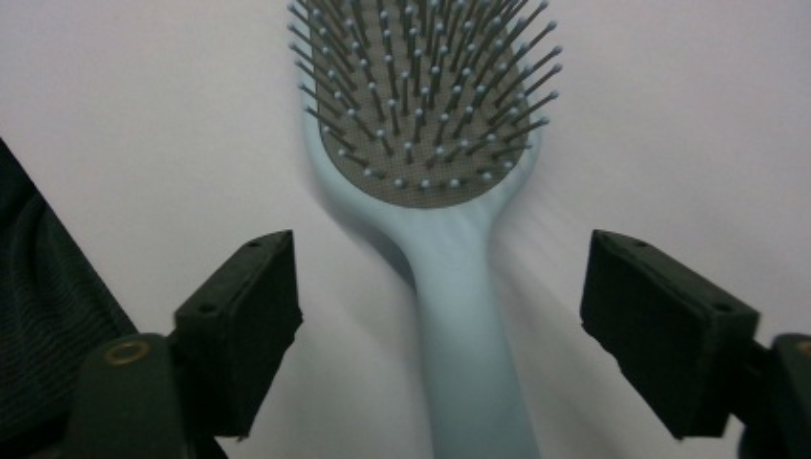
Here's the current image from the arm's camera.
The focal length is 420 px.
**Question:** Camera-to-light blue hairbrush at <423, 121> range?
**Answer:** 13.6 cm

